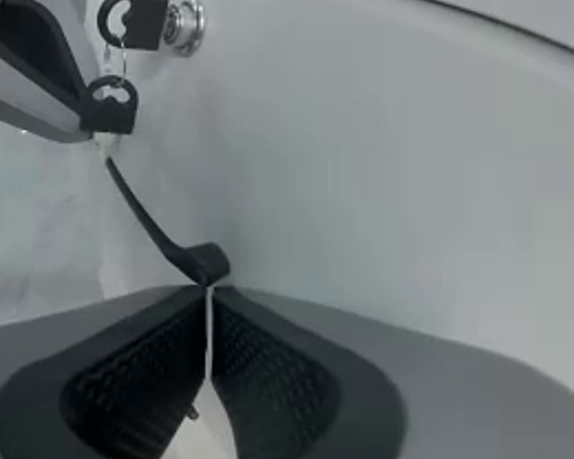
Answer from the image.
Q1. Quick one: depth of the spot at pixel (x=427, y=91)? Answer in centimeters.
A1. About 11.3 cm

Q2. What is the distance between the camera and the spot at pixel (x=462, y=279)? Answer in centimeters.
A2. About 12.4 cm

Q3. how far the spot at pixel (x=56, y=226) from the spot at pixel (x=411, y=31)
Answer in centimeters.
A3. About 63.3 cm

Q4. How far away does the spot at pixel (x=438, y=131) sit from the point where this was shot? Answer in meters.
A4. About 0.115 m

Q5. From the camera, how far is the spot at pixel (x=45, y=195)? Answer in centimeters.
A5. About 56.4 cm

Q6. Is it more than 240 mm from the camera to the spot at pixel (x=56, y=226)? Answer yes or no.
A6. Yes

